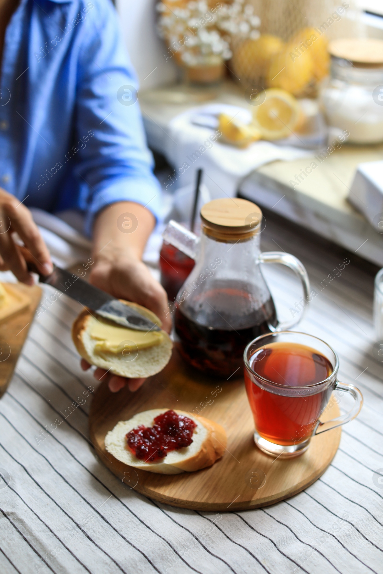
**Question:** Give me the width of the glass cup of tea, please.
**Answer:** 0.094 metres.

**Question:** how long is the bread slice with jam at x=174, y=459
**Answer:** 0.102 metres.

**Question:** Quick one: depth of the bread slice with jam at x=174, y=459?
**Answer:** 0.645 metres.

